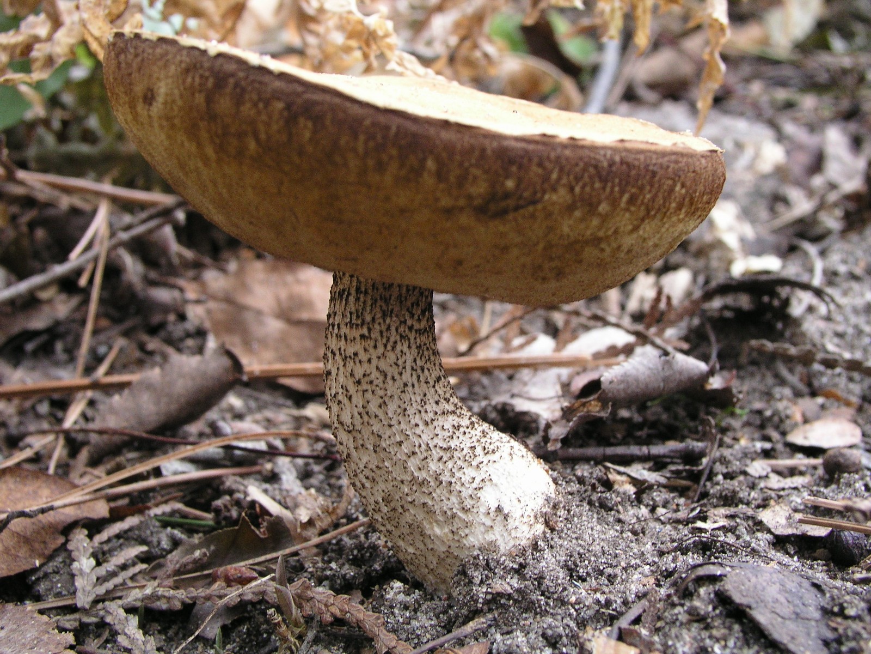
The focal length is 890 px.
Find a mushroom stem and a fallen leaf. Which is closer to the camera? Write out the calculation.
Mushroom stem: pixel (421, 435), depth: about 13.5 cm
Fallen leaf: pixel (166, 396), depth: about 18.0 cm
Comparison: 13.5 < 18.0
Closer: mushroom stem
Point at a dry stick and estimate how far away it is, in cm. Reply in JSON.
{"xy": [207, 573], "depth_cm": 14.6}
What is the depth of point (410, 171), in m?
0.100
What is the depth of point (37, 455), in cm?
17.6
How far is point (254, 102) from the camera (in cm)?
10.1
